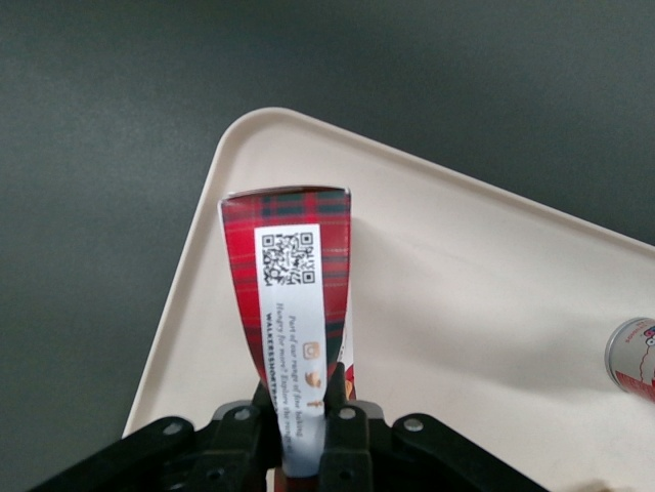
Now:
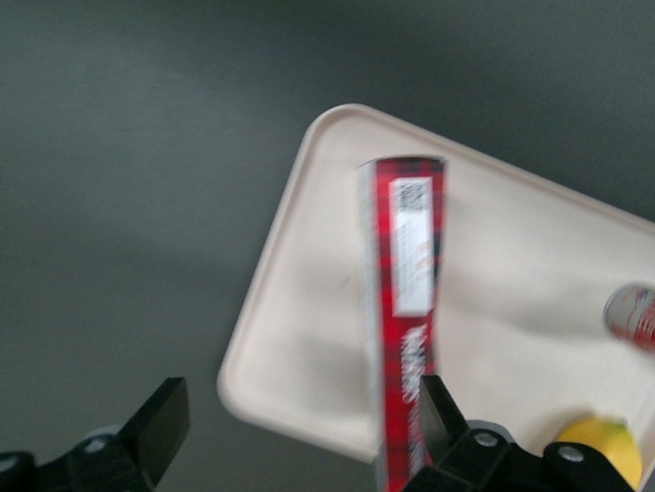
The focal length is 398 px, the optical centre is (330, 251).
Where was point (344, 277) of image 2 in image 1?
hidden
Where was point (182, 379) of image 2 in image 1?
on the gripper
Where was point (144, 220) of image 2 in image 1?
out of view
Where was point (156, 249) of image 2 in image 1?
[12, 307]
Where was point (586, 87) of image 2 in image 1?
[558, 87]
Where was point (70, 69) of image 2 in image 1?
out of view
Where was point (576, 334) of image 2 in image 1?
[576, 388]
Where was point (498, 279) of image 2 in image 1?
[476, 323]
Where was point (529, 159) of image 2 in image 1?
[500, 172]
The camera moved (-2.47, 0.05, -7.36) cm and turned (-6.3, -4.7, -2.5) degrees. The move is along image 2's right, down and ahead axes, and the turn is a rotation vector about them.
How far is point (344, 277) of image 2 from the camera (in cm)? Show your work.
Same point in image 1: hidden, so can't triangulate
Depth ≈ 32.1 cm
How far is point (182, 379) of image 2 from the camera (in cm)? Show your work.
Same point in image 1: it moves with the camera, so can't triangulate
Depth ≈ 14.3 cm
